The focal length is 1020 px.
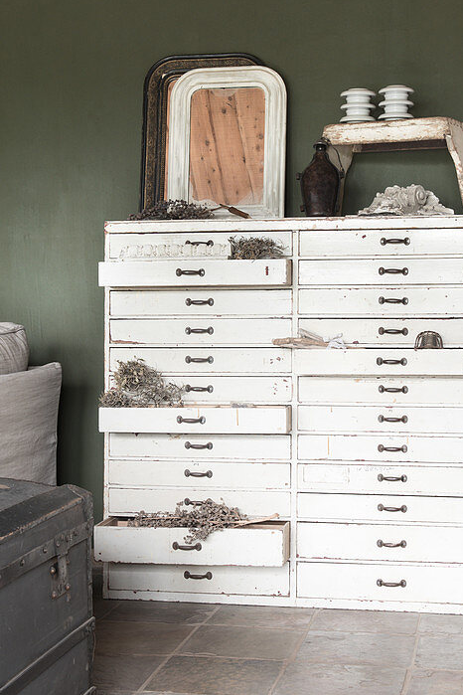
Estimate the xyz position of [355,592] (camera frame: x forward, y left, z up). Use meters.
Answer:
(3.88, -0.47, -0.92)

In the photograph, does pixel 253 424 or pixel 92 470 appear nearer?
pixel 253 424

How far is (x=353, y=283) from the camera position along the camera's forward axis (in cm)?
387

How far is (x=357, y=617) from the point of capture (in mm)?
3798

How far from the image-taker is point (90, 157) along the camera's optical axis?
469cm

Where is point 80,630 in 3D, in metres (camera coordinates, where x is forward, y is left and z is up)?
(2.56, 0.38, -0.71)

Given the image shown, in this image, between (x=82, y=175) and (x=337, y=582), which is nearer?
(x=337, y=582)

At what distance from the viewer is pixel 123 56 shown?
4.64m

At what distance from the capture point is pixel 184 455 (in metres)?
3.98

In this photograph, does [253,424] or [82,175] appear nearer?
[253,424]

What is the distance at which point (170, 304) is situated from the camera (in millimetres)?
3999

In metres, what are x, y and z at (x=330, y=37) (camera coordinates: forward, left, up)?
(4.44, -0.43, 1.35)

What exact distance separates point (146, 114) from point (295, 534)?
197 centimetres

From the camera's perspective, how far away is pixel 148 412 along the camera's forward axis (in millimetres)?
3958

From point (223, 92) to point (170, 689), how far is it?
2.56 meters

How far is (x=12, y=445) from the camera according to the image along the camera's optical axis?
13.3 ft

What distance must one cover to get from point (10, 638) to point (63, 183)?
2.92 meters

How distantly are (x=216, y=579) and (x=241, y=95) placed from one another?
205cm

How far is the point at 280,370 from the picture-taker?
3.92 metres

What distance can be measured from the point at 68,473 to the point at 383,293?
1775 millimetres

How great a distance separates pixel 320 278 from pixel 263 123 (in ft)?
2.98
